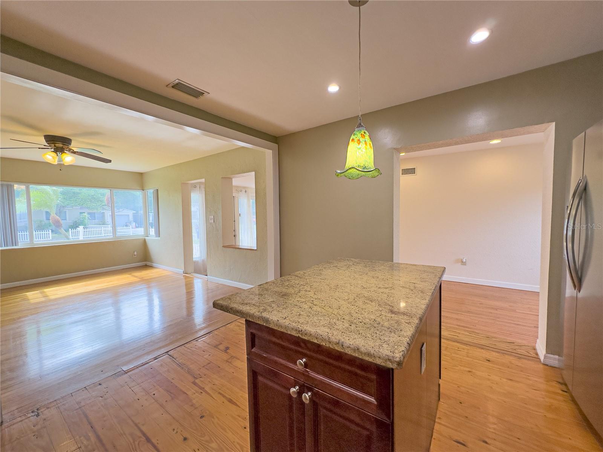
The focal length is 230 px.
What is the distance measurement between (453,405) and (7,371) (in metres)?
3.85

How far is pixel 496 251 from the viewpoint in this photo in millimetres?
4262

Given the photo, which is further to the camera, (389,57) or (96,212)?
(96,212)

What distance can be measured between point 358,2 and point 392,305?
170 cm

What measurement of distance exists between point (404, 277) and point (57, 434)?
250 centimetres

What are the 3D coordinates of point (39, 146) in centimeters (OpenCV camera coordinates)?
(-449, -137, 403)

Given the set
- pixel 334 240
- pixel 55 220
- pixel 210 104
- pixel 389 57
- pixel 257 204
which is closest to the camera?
pixel 389 57

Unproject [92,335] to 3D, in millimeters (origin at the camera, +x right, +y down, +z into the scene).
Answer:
(-2542, 1327, 2857)

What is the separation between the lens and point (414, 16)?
148 cm

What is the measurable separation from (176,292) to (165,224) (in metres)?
2.50

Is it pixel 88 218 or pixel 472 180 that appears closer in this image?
pixel 472 180

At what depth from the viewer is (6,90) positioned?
2271 mm

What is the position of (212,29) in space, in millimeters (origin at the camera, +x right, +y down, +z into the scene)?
(-599, -1321, 1579)

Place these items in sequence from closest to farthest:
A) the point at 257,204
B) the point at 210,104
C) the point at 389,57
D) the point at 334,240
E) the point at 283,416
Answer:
the point at 283,416 → the point at 389,57 → the point at 210,104 → the point at 334,240 → the point at 257,204

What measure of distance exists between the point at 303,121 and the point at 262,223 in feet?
6.11

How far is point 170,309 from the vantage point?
3611 mm

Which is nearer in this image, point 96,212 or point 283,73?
point 283,73

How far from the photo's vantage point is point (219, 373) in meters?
2.13

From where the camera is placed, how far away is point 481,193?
4363mm

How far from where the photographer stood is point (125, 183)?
21.2ft

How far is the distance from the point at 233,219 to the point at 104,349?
3100 millimetres

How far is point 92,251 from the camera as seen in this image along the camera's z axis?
5.89m

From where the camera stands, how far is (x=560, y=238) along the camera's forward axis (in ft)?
6.73
